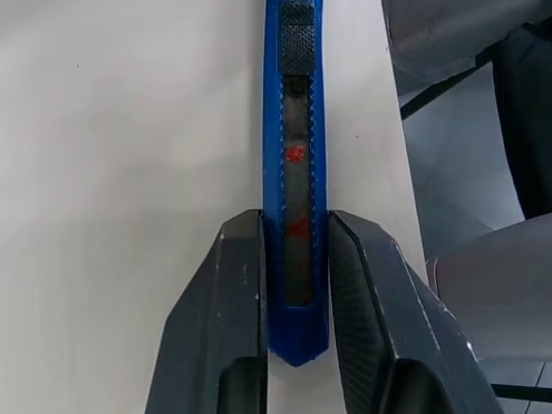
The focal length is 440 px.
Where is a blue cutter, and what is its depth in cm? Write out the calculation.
Position in the image: (293, 184)
Opposite edges: (264, 147), (325, 146)
Apparent size = √((325 - 264)² + (147 - 146)²) = 61 px
Physical size ≈ 1.4 cm
Distance from the camera = focal length × physical size / apparent size = 440 × 1.4 / 61 = 10.1 cm
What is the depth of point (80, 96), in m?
0.111
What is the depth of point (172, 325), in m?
0.066
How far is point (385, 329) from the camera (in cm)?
6.2
